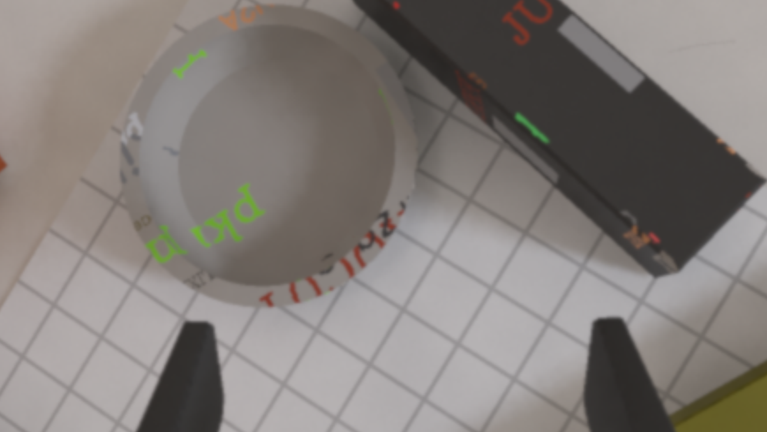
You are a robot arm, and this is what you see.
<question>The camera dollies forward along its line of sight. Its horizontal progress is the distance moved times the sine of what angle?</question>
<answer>11 degrees.</answer>
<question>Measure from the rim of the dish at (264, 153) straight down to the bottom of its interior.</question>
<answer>0.9 cm.</answer>
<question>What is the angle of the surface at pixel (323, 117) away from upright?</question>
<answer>90 degrees.</answer>
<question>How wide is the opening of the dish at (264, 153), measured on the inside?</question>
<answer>5.1 cm.</answer>
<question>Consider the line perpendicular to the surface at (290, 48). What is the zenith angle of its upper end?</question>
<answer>51 degrees.</answer>
